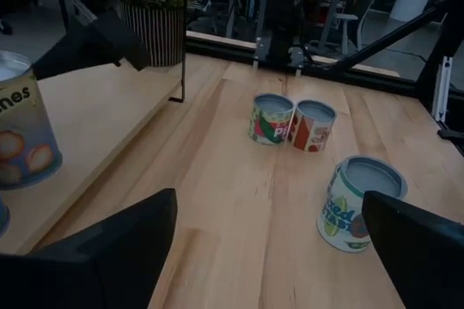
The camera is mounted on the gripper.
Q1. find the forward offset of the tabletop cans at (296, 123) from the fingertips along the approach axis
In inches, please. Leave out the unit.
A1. 13

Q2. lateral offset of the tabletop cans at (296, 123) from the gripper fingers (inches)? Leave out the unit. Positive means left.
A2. -2

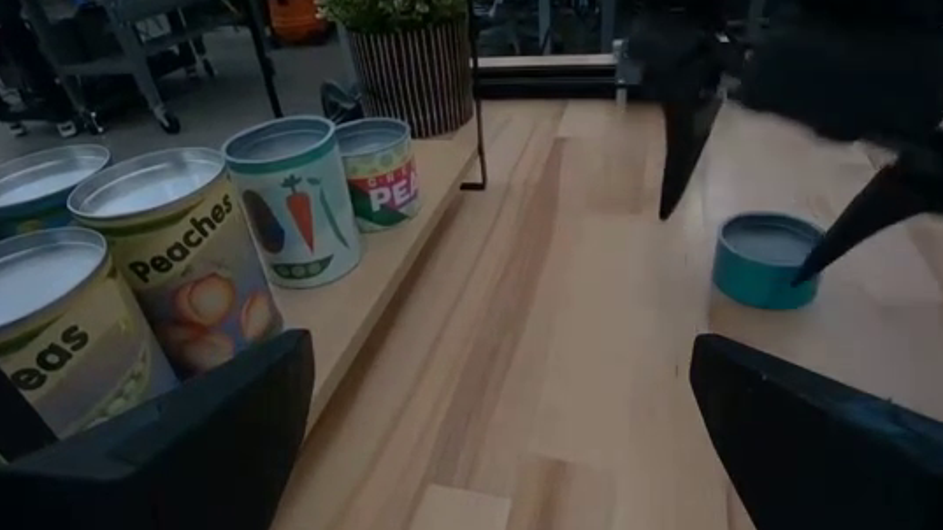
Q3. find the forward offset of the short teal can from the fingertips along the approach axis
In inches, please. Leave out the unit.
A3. 9

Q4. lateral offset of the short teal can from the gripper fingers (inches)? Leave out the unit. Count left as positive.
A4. -7

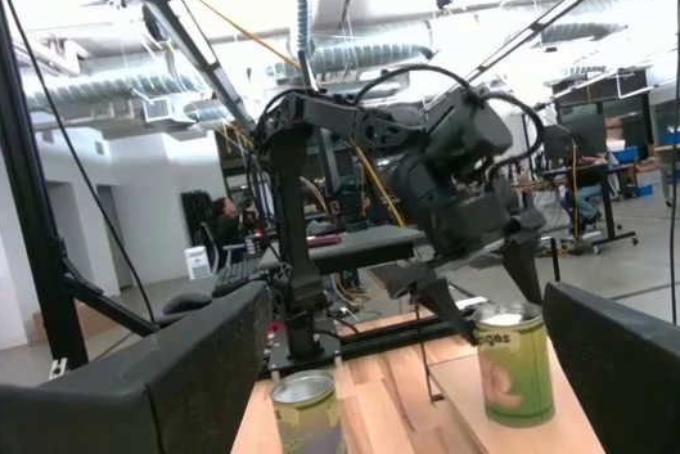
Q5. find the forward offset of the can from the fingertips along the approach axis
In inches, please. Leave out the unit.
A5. 9

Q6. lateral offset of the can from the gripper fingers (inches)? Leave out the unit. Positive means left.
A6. -5

